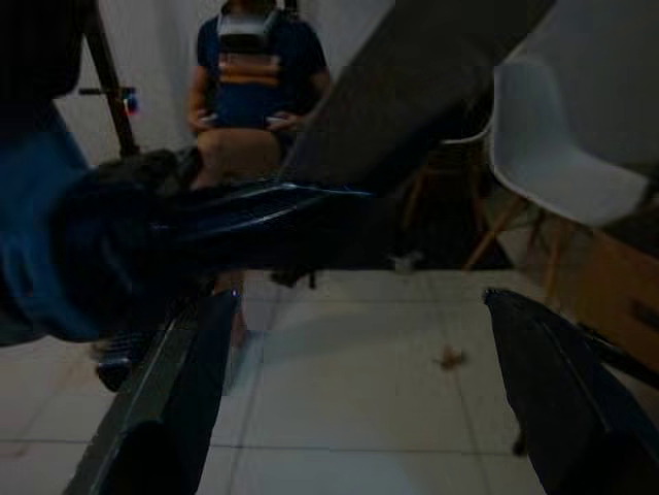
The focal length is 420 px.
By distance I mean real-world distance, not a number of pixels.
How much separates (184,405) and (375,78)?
0.11 metres

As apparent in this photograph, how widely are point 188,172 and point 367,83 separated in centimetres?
6.5

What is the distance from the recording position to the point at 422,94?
141 mm

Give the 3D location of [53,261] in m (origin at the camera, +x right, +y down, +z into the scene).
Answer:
(-0.073, 0.006, 0.111)

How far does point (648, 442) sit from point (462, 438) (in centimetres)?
97.6

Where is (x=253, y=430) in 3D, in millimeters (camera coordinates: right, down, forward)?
(-170, 439, 962)

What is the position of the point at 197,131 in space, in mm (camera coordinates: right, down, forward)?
(-381, -319, 1223)

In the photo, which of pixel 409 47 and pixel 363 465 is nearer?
pixel 409 47

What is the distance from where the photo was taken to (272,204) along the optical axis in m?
0.13

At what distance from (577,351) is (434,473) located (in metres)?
0.93

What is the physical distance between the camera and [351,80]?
133mm

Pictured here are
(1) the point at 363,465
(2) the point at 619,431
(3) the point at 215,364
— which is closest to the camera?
(2) the point at 619,431

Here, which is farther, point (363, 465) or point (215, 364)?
point (363, 465)

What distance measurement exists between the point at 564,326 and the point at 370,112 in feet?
0.28

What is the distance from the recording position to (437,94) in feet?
0.47

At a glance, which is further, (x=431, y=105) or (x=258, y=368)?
(x=258, y=368)

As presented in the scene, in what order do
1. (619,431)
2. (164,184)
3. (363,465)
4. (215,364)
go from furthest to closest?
(363,465) > (164,184) > (215,364) > (619,431)

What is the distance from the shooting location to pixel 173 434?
6.9 cm

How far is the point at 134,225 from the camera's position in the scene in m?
0.12

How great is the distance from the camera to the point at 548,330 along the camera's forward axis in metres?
0.08

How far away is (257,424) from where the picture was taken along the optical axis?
97.5 cm

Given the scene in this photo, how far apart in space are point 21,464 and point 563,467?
119.7 cm

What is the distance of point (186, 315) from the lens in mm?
88
